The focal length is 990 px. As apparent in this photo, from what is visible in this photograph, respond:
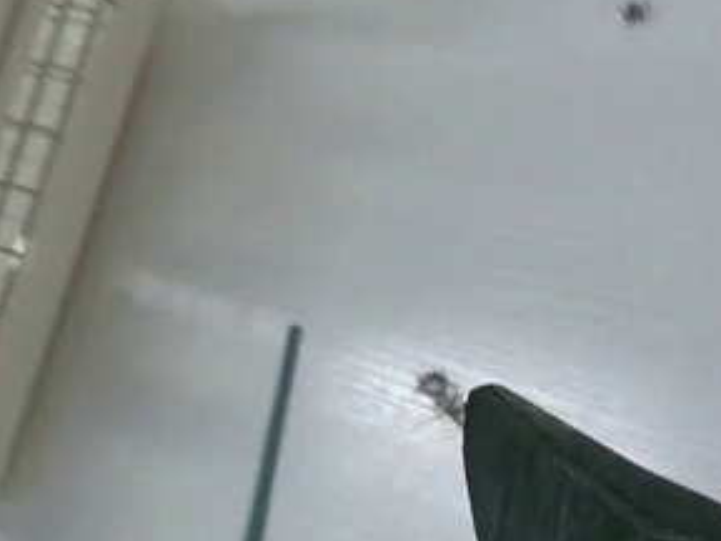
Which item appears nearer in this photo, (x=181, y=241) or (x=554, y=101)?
(x=554, y=101)

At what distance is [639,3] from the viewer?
40.0cm

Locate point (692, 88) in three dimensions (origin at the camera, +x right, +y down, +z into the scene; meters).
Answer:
(0.121, -0.067, 0.386)

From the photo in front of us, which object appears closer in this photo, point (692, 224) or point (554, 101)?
point (692, 224)

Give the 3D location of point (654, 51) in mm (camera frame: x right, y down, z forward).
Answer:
(110, -84, 394)

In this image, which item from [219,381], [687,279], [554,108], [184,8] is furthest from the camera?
[184,8]

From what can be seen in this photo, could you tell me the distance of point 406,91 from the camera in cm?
43.2

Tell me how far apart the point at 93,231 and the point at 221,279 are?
3.23 inches

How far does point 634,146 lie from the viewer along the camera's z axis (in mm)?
390

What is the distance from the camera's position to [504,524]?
132 millimetres

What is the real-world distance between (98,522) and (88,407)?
0.055 m

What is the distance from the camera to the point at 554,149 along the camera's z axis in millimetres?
401

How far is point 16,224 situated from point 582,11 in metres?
0.256

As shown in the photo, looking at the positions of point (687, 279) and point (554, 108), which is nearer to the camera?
point (687, 279)

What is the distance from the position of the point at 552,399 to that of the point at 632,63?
0.133 metres

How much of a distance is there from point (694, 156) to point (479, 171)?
80 millimetres

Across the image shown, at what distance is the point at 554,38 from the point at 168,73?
0.616ft

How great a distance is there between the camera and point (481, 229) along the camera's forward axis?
15.98 inches

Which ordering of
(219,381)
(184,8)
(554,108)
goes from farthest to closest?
(184,8)
(219,381)
(554,108)

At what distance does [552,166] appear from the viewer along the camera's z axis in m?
0.400

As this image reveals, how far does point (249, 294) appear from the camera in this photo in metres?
0.441

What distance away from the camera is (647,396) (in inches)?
14.51

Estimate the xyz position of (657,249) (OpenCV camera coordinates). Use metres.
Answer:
(0.107, -0.008, 0.378)
